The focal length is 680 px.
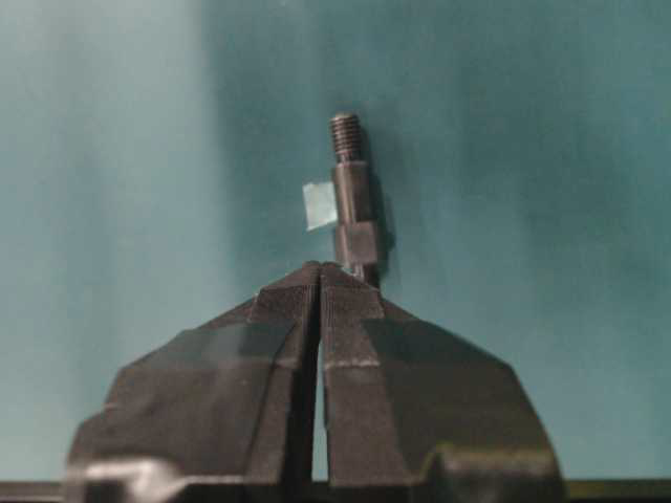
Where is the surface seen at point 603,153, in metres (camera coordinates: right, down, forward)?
(0.099, -0.039, 0.248)

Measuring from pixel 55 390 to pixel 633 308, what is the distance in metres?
0.221

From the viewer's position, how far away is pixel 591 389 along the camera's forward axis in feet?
0.839

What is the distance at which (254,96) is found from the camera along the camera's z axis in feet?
0.819

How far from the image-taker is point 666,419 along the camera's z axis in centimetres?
25.6

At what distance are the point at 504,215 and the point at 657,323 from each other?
7.0cm

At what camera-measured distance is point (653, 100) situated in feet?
0.809

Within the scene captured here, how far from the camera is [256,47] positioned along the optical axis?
0.249 m

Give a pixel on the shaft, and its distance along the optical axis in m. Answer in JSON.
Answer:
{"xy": [351, 200], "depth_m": 0.236}

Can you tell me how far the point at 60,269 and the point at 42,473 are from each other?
0.081 metres

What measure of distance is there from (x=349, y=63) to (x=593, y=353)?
141 mm

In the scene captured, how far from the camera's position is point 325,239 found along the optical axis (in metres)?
0.251

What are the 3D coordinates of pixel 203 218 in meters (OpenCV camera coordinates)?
(-0.047, -0.016, 0.253)

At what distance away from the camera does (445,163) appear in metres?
0.249

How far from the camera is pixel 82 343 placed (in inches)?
10.22
